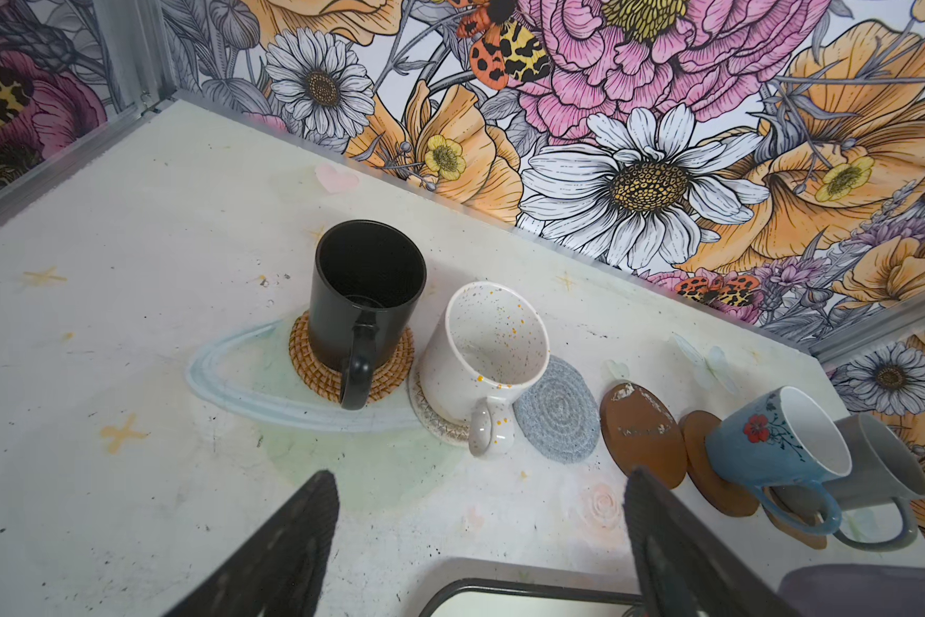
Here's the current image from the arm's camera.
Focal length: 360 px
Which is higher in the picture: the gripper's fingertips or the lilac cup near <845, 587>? the gripper's fingertips
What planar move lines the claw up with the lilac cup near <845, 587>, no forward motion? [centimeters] right 22.6 centimeters, down 16.6 centimeters
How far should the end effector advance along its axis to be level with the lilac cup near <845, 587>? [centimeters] roughly 5.6 centimeters
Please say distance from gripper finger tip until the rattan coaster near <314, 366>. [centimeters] roughly 25.0 centimeters
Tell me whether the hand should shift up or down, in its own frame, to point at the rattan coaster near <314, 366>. down
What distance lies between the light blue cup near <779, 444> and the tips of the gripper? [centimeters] roughly 38.7 centimeters
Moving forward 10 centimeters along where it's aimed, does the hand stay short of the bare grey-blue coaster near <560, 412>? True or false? true
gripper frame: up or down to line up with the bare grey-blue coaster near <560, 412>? down
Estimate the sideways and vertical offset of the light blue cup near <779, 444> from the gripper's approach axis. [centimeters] right 28.7 centimeters, down 19.0 centimeters
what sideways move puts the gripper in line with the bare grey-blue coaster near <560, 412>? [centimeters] right 8.4 centimeters
